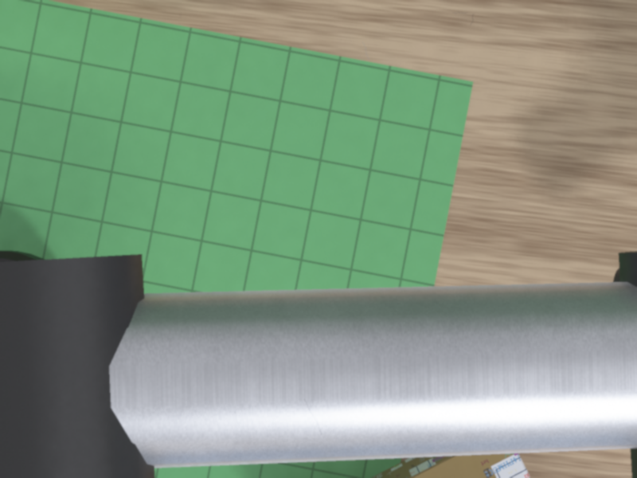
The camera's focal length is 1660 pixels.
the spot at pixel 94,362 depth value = 460 millimetres
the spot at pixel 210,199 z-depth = 881 millimetres
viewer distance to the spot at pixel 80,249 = 880 millimetres
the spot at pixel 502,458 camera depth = 816 millimetres
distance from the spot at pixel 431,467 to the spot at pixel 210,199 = 186 millimetres
